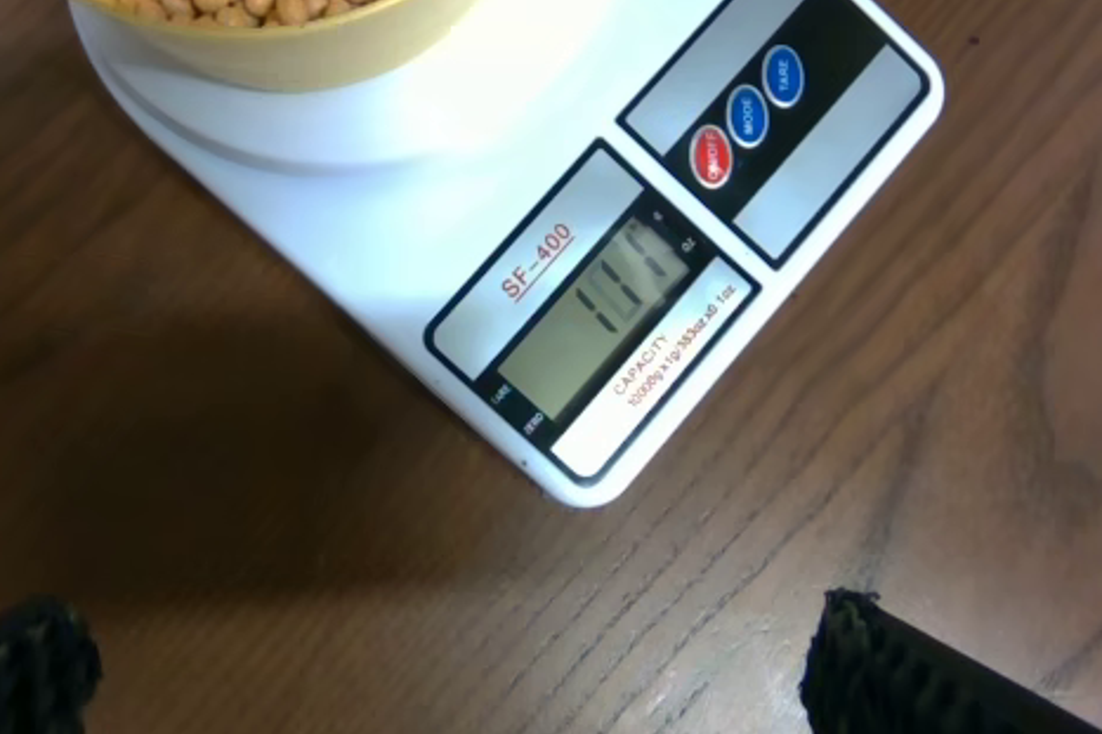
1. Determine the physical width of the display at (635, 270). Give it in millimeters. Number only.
19
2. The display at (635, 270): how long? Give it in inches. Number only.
2.0
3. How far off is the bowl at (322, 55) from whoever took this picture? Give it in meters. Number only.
0.151
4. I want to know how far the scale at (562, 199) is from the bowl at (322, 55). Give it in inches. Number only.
2.6
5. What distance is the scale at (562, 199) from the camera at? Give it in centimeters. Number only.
18.7
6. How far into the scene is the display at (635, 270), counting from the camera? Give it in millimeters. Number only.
188
